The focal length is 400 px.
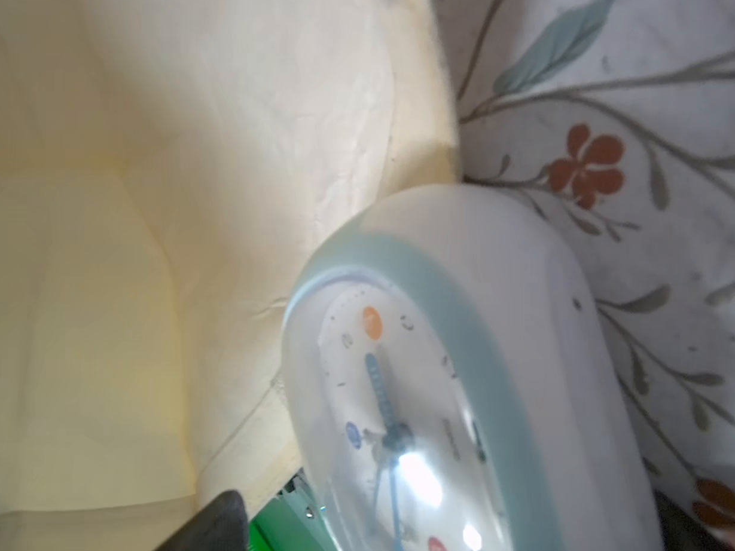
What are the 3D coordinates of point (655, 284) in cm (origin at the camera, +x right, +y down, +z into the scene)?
(5.6, 0.1, 6.9)

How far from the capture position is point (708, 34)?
53 millimetres

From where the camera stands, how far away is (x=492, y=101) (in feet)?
0.287

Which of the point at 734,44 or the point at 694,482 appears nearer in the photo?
the point at 734,44

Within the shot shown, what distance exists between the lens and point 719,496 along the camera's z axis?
0.070 metres

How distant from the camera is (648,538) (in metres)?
0.061

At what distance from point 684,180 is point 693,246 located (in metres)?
0.011

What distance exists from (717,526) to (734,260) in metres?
0.056

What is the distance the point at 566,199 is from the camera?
0.080 m

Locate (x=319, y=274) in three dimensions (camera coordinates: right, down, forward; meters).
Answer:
(-0.009, 0.000, 0.090)

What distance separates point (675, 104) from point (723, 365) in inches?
1.76

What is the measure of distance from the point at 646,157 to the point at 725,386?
4.3cm

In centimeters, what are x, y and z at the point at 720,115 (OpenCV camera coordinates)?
(5.5, -2.3, 5.4)

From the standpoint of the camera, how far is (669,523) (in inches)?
2.82

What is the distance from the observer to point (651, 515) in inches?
2.49

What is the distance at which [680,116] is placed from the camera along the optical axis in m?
0.059

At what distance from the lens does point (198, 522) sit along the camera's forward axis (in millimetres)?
88
